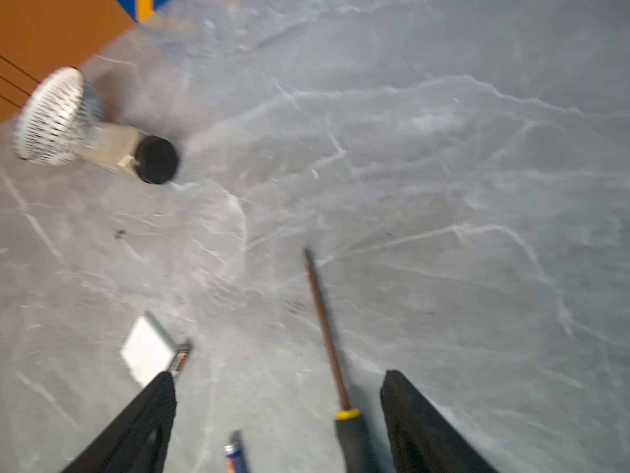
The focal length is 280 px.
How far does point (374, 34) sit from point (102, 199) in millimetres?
326

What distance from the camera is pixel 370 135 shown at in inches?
8.60

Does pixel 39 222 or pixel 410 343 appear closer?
pixel 410 343

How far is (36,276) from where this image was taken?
0.295 m

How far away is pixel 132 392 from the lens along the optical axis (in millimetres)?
220

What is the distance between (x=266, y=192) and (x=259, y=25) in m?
0.189

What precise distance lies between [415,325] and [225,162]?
0.657 feet

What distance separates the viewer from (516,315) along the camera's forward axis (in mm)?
168

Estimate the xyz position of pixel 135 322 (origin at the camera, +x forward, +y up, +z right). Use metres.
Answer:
(0.237, -0.074, -0.165)

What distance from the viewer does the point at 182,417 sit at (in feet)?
0.667

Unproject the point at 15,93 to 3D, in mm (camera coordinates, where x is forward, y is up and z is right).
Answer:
(399, 227, -510)

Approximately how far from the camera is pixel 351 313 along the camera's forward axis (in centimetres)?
19.0

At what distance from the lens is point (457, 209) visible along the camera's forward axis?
18.9cm

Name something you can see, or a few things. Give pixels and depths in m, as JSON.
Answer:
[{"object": "black-handled yellow-ended screwdriver", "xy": [351, 437], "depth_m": 0.159}]

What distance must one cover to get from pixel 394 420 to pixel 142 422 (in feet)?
0.239

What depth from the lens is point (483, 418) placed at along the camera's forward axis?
16.0cm

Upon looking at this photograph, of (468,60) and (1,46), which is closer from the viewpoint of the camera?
(468,60)

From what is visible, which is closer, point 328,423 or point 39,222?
point 328,423
